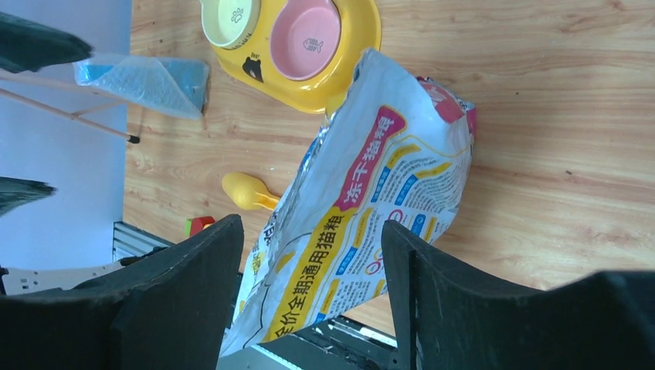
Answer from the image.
far object the spot at pixel (631, 81) vs the spot at pixel (328, 156) ... spot at pixel (631, 81)
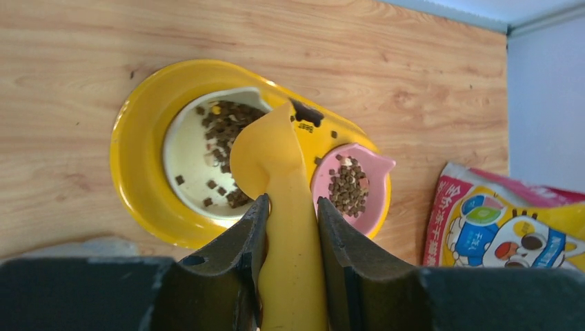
far object the spot at pixel (33, 239) vs the spot at pixel (321, 315) ... spot at pixel (33, 239)
